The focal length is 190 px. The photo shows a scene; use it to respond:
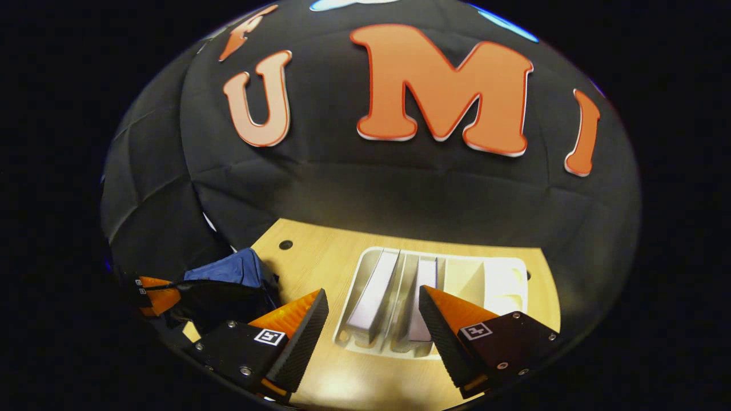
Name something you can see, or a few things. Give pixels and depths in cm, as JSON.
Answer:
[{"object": "bookshelf", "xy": [508, 268], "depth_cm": 28.1}]

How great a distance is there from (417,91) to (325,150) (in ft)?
0.836

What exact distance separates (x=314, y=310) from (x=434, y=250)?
1.738 ft

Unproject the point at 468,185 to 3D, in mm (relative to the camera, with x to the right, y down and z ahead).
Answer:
(237, -64, 373)

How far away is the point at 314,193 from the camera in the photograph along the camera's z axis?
1.779ft

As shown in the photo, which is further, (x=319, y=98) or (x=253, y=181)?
(x=253, y=181)

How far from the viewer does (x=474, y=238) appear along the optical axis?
20.46 inches

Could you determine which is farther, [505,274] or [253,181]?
[253,181]

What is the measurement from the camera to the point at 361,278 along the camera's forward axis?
342mm

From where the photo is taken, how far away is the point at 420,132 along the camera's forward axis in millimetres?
315

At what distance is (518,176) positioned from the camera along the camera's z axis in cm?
30.8

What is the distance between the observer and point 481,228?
0.466m

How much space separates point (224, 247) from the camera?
2.246ft

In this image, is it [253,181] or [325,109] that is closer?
[325,109]

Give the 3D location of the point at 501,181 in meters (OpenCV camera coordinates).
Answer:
(0.313, -0.076, 0.333)

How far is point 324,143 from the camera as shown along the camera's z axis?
1.268 feet

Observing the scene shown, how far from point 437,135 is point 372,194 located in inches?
9.51

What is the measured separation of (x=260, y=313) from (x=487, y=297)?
0.489 m
